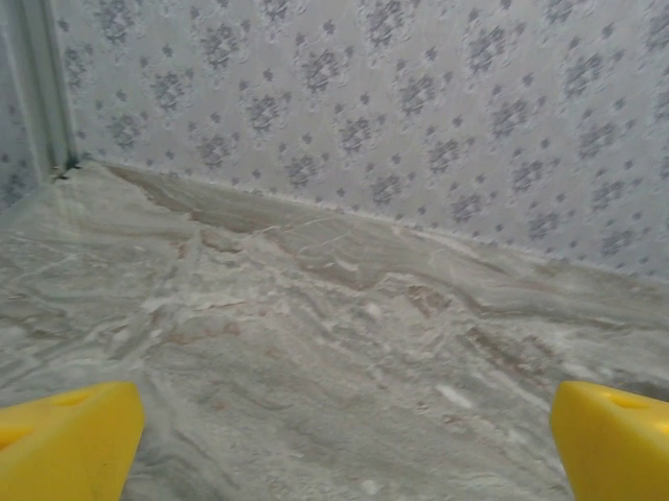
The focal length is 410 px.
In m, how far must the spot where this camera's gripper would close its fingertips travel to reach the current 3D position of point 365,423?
0.243

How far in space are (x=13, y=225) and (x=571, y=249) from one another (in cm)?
69.2

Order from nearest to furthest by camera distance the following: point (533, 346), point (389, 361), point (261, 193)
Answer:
point (389, 361) → point (533, 346) → point (261, 193)

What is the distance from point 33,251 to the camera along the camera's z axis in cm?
37.7

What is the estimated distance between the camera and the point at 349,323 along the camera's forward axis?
1.295ft

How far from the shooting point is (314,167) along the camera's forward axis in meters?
0.542

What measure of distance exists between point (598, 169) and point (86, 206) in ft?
2.035

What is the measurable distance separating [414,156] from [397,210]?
3.23 inches

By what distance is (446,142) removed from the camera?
0.515 metres

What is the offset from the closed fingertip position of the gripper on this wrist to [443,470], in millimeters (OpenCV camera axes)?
(75, 126, 205)

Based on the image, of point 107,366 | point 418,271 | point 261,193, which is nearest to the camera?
point 107,366

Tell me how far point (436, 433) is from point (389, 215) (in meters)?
0.325

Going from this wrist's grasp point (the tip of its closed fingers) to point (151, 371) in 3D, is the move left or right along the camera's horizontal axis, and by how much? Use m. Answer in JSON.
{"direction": "left", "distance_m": 0.144}

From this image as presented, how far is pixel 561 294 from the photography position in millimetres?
514

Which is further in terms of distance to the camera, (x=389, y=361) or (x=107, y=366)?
(x=389, y=361)

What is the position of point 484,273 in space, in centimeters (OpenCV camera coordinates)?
(18.1, 2.9, 51.2)

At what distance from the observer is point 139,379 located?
30.2 centimetres

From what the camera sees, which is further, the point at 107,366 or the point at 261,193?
the point at 261,193

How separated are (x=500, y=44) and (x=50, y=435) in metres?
0.511

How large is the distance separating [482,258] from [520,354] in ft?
0.521

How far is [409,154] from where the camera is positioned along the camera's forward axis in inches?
20.73

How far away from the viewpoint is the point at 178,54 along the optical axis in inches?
18.43

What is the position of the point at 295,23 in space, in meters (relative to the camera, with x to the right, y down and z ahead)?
(-0.048, -0.249, 0.444)

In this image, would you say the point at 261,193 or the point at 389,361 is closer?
the point at 389,361

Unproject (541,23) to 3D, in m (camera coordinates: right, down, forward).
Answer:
(0.216, -0.243, 0.433)

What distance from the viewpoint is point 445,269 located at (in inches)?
19.65

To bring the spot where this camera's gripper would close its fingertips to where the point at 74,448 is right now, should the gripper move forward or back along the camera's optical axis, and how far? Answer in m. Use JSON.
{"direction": "back", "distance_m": 0.021}
